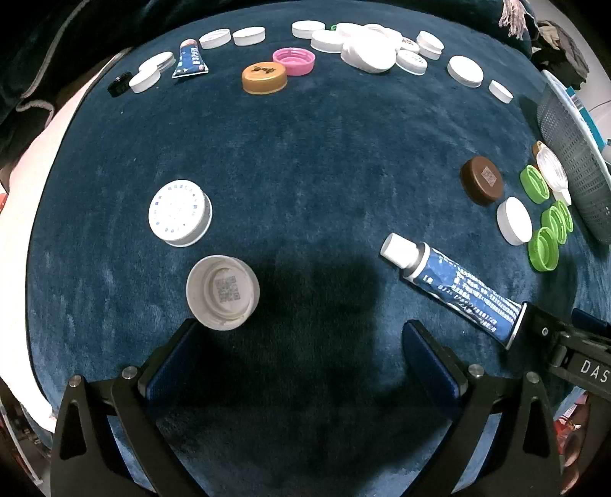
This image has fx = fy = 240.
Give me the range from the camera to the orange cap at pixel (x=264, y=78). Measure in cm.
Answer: 12.9
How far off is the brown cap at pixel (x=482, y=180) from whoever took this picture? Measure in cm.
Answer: 11.4
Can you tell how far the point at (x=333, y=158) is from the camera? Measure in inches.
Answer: 5.0
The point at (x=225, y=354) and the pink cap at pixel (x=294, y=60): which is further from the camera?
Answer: pink cap at pixel (x=294, y=60)
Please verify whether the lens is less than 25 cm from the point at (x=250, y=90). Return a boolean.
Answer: True
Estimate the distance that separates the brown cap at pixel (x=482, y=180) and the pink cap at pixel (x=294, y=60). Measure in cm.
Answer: 17.1
